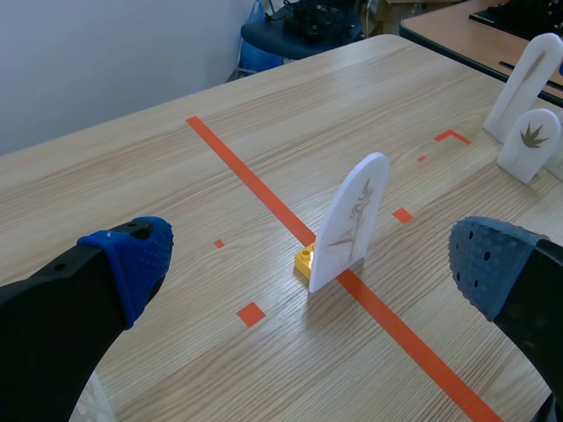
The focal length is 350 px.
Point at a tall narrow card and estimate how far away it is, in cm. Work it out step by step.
Pixel: (528, 83)
Opposite edges: (509, 76), (538, 95)
Apparent span = √((538 − 509)² + (95 − 76)²) = 35 px
True span ≈ 4.8 cm
Distance = focal length × true span / apparent span = 350 × 4.8 / 35 = 48.0 cm
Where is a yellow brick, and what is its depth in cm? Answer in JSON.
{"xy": [304, 259], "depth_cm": 34.6}
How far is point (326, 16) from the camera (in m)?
1.61
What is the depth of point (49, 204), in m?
0.41
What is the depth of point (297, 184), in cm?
44.6
